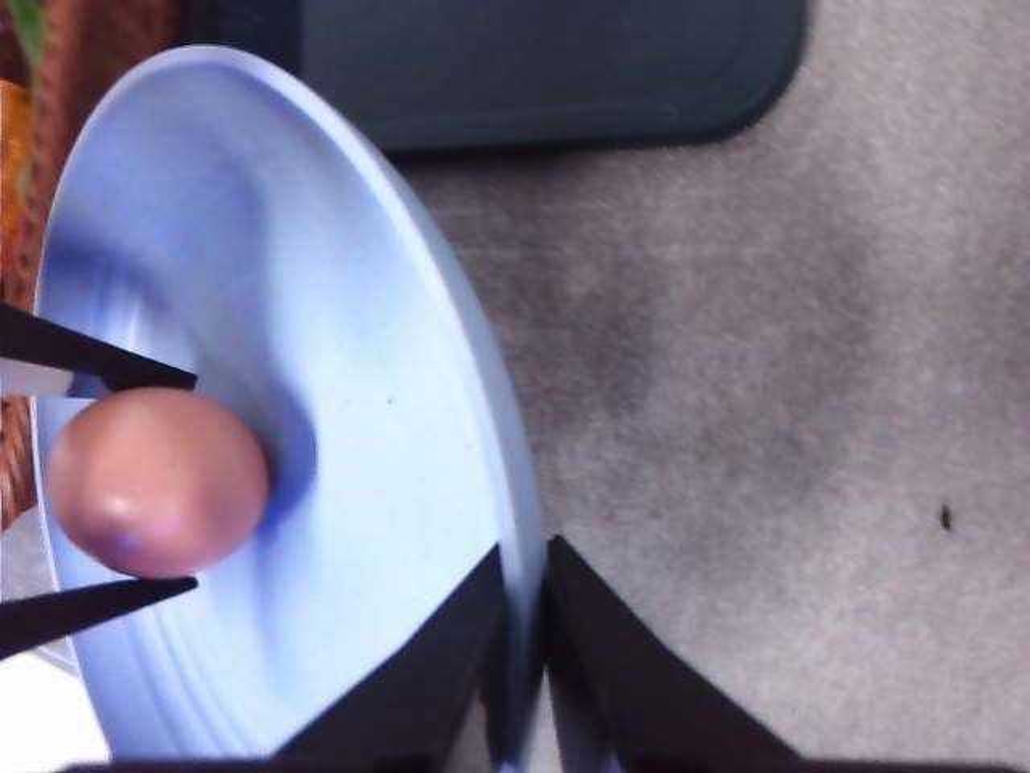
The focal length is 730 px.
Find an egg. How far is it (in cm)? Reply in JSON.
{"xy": [155, 479], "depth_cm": 16.1}
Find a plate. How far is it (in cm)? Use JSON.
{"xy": [234, 240], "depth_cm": 17.7}
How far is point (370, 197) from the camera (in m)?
0.132
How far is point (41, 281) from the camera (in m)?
0.204
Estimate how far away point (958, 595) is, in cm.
16.4
